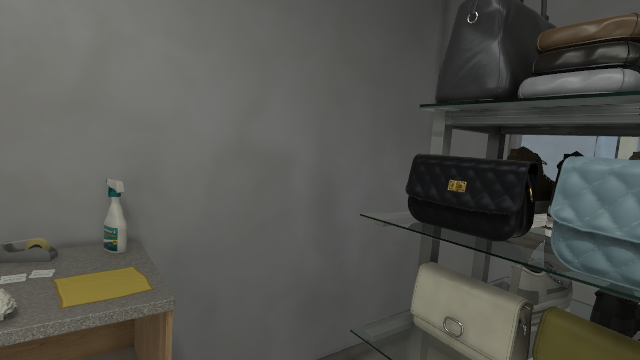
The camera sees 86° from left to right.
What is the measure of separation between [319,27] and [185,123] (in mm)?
881

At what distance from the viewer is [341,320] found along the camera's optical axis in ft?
7.229

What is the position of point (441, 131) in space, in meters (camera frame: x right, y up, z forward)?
(0.251, 0.100, 0.711)

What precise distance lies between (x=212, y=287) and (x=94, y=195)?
66.8 centimetres

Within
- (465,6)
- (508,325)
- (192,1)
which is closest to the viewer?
(508,325)

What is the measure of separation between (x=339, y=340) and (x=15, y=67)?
2106 millimetres

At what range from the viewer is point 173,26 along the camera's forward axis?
1.423m

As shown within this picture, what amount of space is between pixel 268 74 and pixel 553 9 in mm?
1595

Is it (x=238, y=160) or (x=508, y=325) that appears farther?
(x=238, y=160)

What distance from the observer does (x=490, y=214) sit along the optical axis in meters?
0.502

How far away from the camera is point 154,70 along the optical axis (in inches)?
55.19

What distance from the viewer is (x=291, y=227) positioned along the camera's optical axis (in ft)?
6.199

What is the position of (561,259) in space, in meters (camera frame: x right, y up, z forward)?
(0.281, -0.092, 0.400)

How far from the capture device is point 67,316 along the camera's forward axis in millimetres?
825

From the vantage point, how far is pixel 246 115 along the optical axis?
65.23 inches

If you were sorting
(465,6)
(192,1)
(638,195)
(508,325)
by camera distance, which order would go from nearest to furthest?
(638,195) → (508,325) → (465,6) → (192,1)

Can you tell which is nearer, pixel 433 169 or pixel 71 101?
pixel 433 169

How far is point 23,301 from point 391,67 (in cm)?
205.4

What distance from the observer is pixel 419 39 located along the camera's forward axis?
7.560 ft

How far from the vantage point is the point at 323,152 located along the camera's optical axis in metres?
1.954

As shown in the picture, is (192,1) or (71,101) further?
(192,1)

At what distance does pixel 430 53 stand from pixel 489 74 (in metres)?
1.970

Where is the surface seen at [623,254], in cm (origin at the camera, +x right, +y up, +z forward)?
(30.8, -7.6, 34.9)
